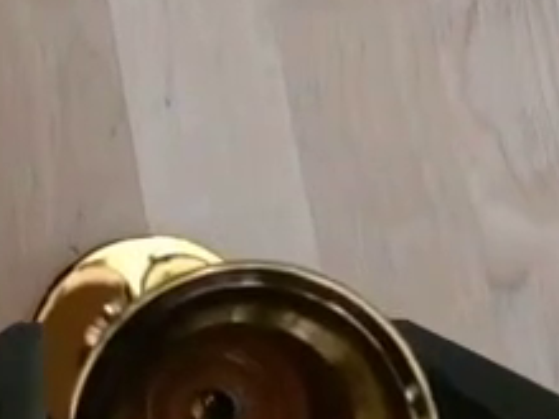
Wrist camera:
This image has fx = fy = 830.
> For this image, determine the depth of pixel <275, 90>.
about 244 mm
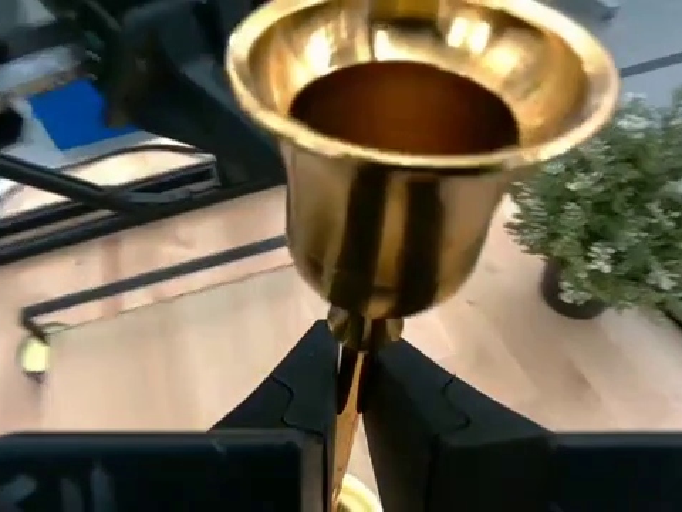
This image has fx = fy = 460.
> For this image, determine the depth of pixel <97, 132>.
about 1999 mm
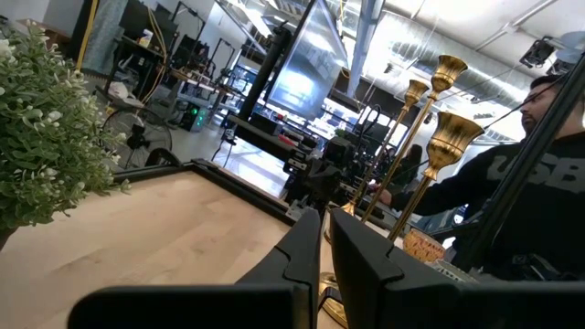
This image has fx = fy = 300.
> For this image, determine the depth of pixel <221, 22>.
about 4164 mm
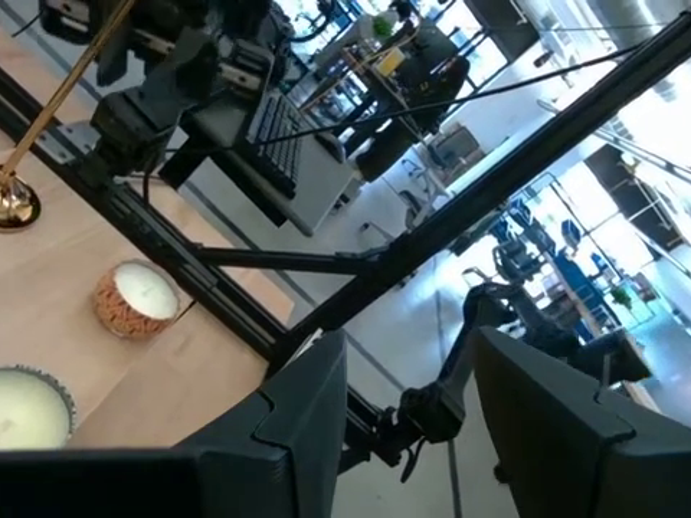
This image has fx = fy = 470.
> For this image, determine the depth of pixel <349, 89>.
about 3784 mm
